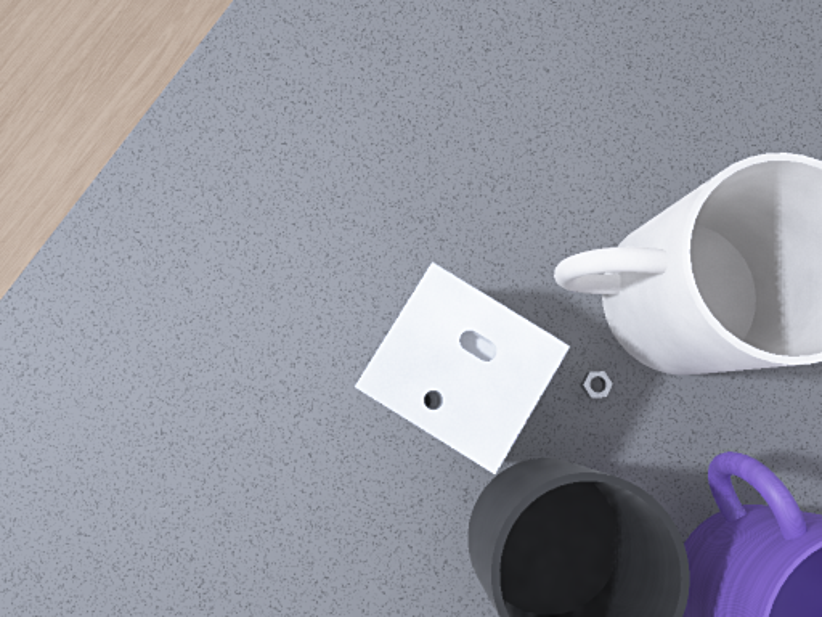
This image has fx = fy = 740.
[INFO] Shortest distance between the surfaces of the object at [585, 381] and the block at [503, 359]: 27 mm
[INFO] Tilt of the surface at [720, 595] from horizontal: 88 degrees
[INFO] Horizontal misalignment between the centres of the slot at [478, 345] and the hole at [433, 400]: 29 mm
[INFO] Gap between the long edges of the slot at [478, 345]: 9 mm
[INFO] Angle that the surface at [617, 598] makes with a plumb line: 0 degrees
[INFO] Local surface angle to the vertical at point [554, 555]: 90 degrees
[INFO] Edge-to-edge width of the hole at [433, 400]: 8 mm
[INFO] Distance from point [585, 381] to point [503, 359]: 86 mm
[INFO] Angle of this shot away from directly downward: 8 degrees
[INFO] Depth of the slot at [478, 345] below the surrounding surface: 9 mm
